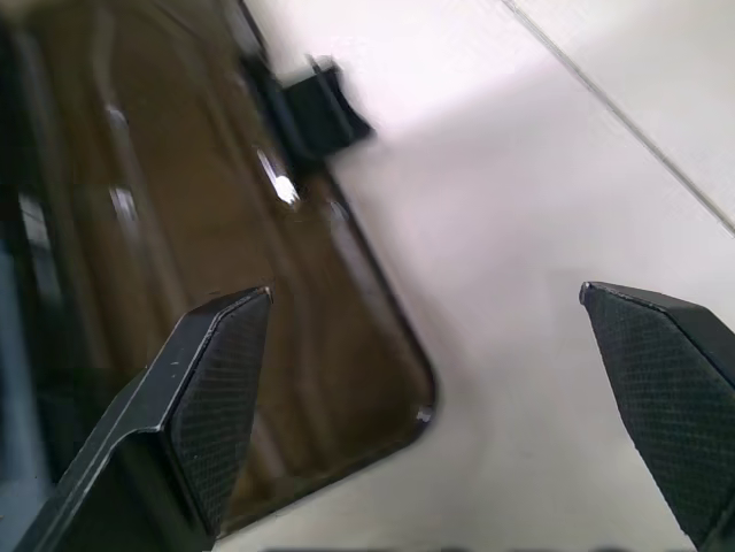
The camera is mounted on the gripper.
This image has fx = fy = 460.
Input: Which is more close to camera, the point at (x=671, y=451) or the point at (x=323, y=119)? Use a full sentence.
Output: Of the point at (x=671, y=451) and the point at (x=323, y=119), the shallower in depth is the point at (x=671, y=451).
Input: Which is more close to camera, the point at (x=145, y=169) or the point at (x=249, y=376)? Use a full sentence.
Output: Of the point at (x=145, y=169) and the point at (x=249, y=376), the shallower in depth is the point at (x=249, y=376).
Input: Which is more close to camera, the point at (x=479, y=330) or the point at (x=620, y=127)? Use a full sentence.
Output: Of the point at (x=479, y=330) and the point at (x=620, y=127), the shallower in depth is the point at (x=479, y=330).
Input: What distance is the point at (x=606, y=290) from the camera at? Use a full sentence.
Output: The camera is separated from the point at (x=606, y=290) by 0.092 m.
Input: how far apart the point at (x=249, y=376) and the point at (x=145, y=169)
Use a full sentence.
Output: The 3D distance between the point at (x=249, y=376) and the point at (x=145, y=169) comes to 0.095 m.
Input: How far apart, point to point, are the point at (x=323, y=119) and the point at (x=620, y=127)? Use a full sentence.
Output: The segment joining the point at (x=323, y=119) and the point at (x=620, y=127) has a length of 0.101 m.
